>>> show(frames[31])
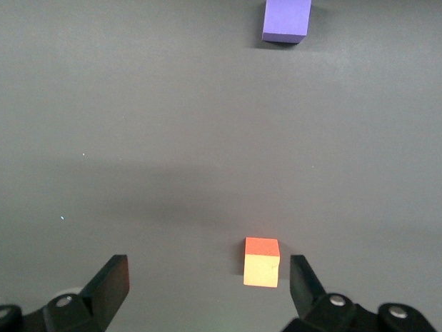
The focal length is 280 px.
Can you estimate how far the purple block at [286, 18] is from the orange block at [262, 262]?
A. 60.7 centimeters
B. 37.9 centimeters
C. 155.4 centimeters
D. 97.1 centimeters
B.
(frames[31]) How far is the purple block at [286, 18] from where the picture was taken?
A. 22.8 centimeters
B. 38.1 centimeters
B.
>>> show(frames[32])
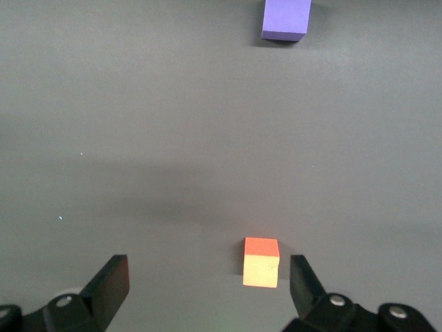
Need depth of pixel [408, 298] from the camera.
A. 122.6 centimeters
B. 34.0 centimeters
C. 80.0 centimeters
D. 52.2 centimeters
D.
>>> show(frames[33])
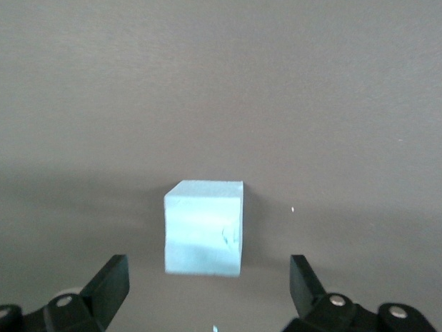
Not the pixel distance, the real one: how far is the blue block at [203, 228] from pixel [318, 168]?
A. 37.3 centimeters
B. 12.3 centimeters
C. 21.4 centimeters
B.
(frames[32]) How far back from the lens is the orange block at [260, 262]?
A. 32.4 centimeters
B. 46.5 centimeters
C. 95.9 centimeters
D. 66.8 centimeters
B.
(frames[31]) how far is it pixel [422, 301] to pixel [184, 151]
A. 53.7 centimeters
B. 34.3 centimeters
A.
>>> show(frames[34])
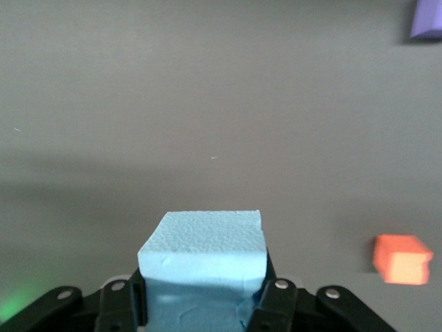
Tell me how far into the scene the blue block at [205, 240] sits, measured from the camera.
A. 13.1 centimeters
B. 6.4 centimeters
A.
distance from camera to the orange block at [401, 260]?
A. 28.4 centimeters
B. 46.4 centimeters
B.
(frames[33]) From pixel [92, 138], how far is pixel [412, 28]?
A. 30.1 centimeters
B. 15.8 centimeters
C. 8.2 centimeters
A.
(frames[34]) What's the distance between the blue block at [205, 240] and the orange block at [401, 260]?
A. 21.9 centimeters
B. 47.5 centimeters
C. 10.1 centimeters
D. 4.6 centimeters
B.
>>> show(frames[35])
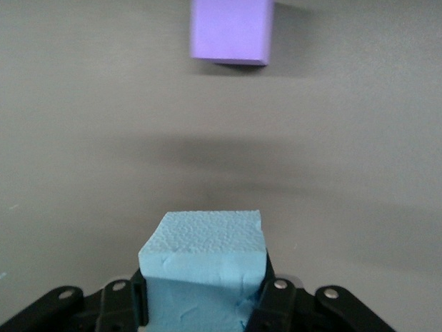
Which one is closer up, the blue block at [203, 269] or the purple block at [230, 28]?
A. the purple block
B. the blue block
B.
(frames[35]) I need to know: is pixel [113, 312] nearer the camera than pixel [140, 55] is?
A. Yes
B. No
A.
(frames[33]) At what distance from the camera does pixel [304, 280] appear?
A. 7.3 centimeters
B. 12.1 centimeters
B.
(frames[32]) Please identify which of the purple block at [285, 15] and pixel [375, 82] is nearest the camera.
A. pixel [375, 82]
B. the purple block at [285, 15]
B.
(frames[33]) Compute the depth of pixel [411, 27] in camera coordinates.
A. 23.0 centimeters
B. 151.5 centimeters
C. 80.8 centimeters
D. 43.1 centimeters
A.
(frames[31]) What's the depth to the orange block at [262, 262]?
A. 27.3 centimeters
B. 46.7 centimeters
B.
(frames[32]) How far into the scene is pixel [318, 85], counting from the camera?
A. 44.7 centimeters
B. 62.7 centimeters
A.
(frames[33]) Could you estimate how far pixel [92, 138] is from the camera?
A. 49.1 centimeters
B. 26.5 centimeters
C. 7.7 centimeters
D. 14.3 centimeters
B.
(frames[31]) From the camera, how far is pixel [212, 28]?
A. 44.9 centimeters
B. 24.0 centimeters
A.
